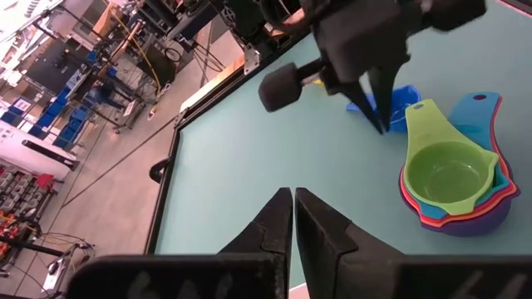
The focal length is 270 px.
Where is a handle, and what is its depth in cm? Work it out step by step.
Pixel: (158, 169)
Endpoints: (153, 180), (162, 159)
Size in pixels = sqrt((162 - 153)^2 + (180 - 159)^2) = 23 px
Real size: about 6.6 cm
Distance = focal length * real size / size in pixels = 270 * 6.6 / 23 = 77.5 cm
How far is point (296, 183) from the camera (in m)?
0.422
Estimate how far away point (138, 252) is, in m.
2.252
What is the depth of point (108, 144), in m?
4.643
